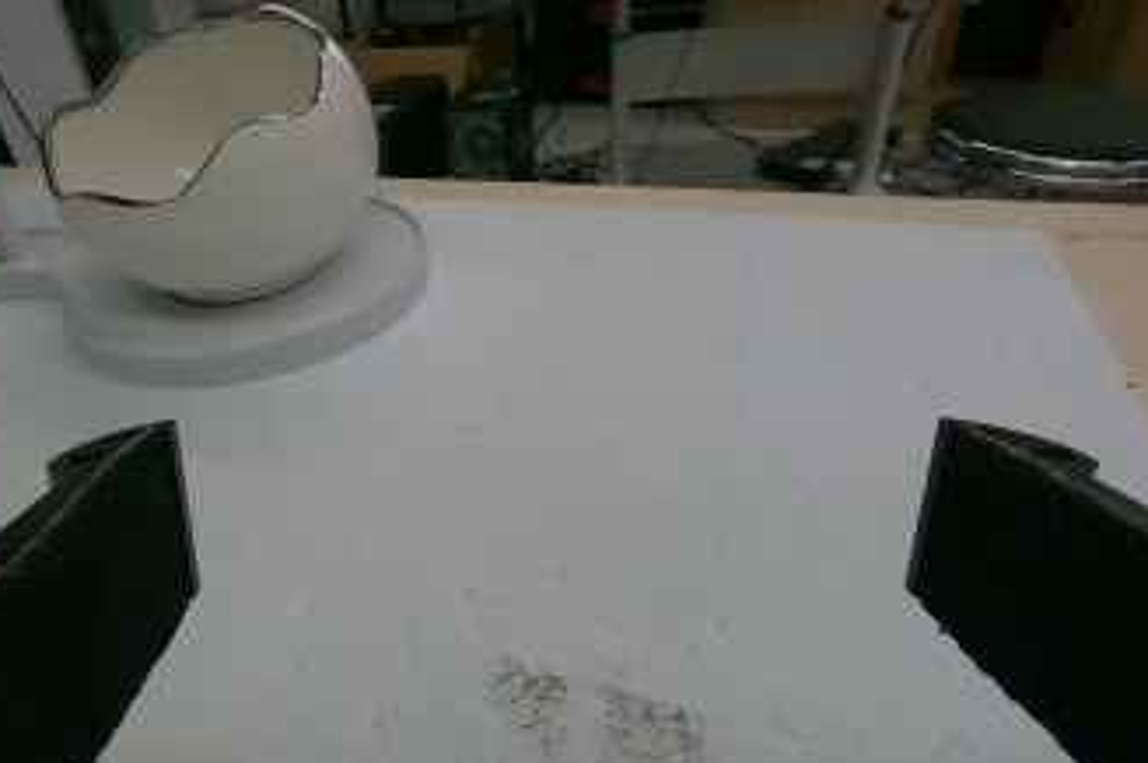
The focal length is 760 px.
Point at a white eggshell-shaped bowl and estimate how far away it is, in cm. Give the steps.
Position in the image: (271, 183)
Opposite edges: (65, 220), (368, 109)
Size in pixels = √((368 - 65)² + (220 - 109)²) = 323 px
Physical size ≈ 12.4 cm
Depth = focal length · physical size / size in pixels = 760 · 12.4 / 323 = 29.2 cm
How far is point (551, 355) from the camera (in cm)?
29.5
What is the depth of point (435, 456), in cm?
25.4
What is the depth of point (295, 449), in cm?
26.4
